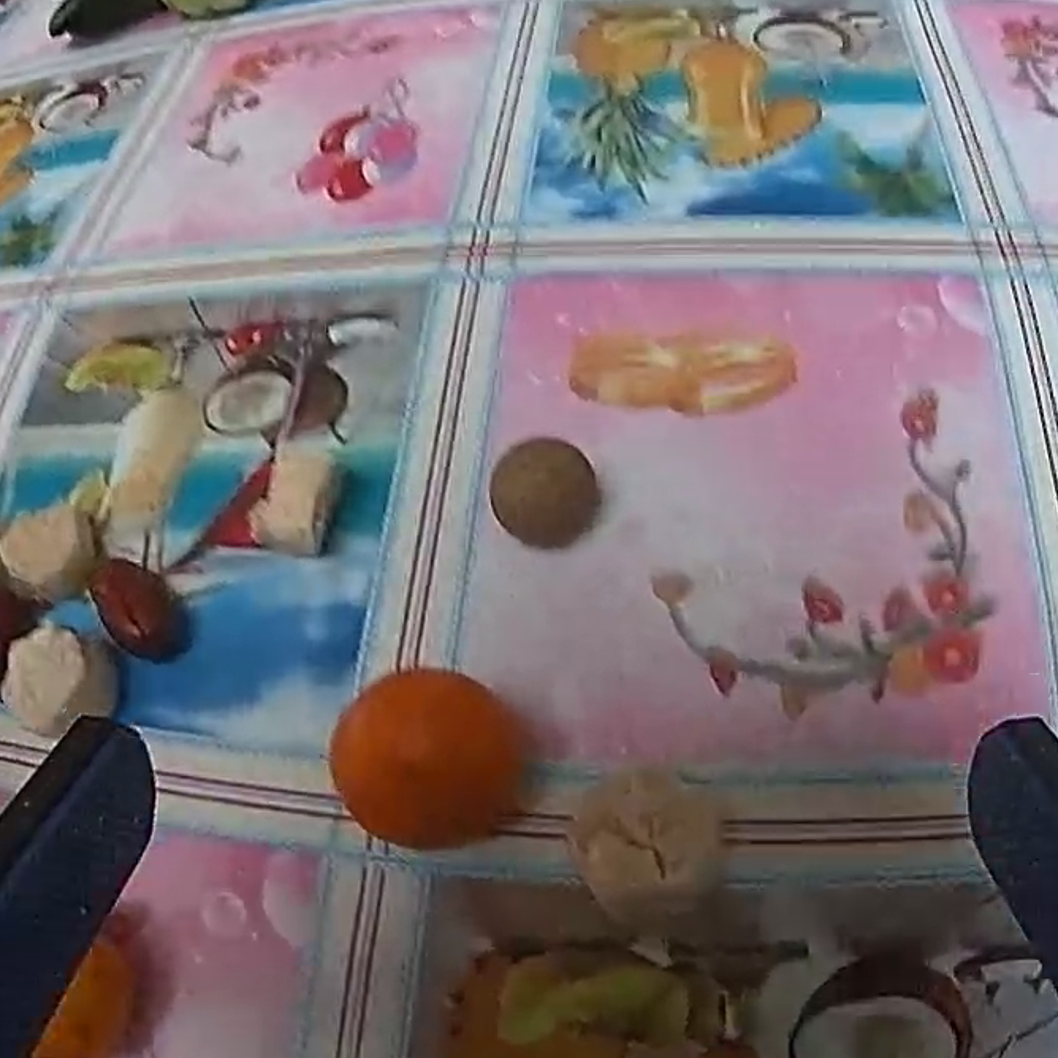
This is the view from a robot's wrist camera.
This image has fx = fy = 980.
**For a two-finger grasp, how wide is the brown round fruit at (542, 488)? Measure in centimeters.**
Approximately 2.3cm.

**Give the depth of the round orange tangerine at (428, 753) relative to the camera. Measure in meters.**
I'd say 0.163m.

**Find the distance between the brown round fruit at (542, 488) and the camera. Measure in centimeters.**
That's 20.0cm.

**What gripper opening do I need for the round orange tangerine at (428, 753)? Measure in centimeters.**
I'd say 3.5cm.

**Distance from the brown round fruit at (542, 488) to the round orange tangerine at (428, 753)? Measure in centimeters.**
It's about 6.1cm.

